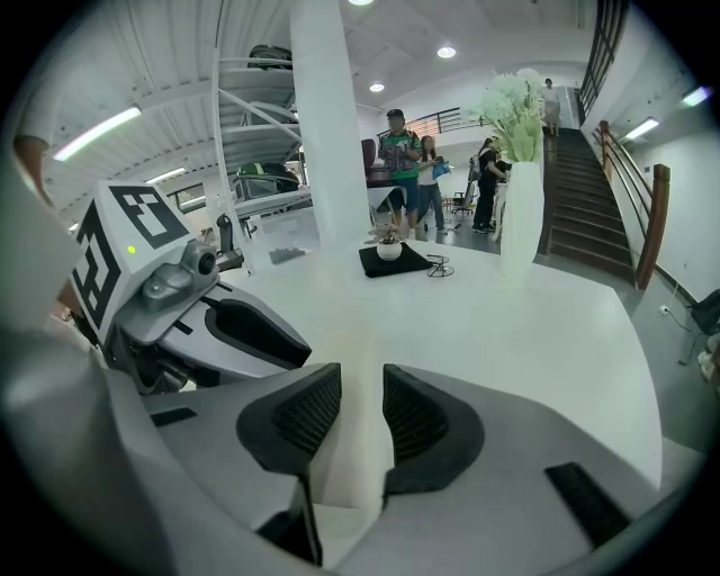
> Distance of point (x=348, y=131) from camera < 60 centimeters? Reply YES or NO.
NO.
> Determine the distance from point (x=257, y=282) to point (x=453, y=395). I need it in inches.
19.9 inches.
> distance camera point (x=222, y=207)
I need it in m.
3.339 meters.
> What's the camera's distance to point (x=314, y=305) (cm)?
29.0 centimeters.
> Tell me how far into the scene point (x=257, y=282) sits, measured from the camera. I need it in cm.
43.3 centimeters.
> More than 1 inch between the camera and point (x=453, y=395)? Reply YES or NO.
YES.
